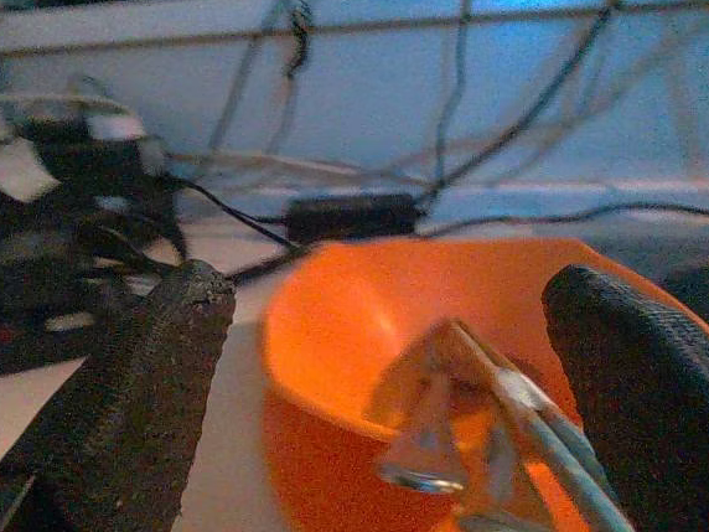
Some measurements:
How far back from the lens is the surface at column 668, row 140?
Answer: 0.48 m.
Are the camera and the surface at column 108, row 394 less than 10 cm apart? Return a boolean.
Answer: True
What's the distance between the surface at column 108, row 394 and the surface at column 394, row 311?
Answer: 0.25 m.
